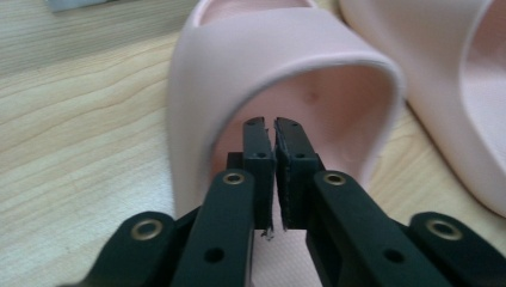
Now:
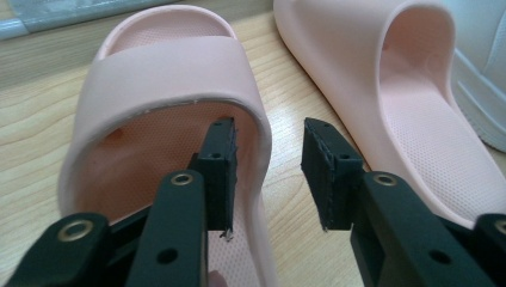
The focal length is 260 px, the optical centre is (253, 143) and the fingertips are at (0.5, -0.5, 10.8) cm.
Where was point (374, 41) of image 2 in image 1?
[465, 21]
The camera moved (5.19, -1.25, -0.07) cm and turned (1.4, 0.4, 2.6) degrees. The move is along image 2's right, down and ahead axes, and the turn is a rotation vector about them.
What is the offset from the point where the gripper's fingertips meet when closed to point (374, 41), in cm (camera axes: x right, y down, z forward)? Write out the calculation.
In image 1: (465, 21)
Lens distortion: small
With the camera's turn undone = (465, 21) rotated by (-1.4, -0.4, -2.6) degrees = (454, 20)
Shift in x = 454 − 374 = 80 px
Pixels from centre = 454 − 253 = 201 px
Depth = (focal length × move right − pixels from centre × move ahead) ÷ shift = (260 × 5.19 − 201 × (-0.07)) ÷ 80 = (1349.4 − (-14.07)) ÷ 80 = 1363.47 ÷ 80 = 17.0 cm
Right of the camera ≈ 8.0 cm
Down from the camera ≈ -6.8 cm
Offset = (right, down, depth) − fingertips = (8.0, -6.8, 17.0) − (0.5, -0.5, 10.8) = (7.5, -6.3, 6.2) cm
Between the fingers? no
